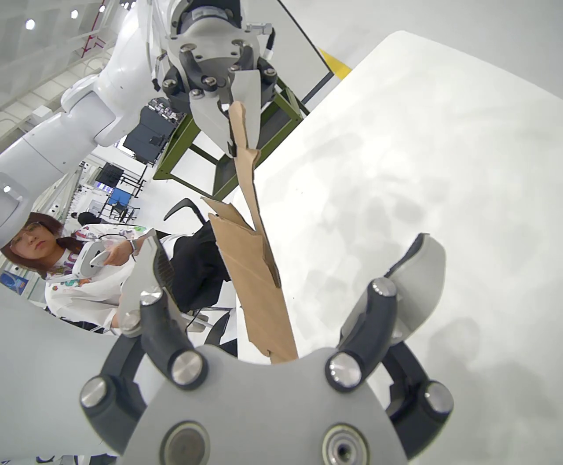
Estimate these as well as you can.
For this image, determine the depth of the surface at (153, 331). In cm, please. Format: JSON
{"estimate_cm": 6}
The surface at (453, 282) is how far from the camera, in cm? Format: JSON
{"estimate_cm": 22}
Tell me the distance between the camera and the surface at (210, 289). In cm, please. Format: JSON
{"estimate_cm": 77}
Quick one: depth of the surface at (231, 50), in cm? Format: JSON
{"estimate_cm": 15}
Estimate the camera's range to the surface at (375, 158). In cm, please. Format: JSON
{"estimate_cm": 34}
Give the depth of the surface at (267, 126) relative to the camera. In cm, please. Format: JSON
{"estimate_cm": 112}
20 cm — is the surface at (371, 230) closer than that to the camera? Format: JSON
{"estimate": false}
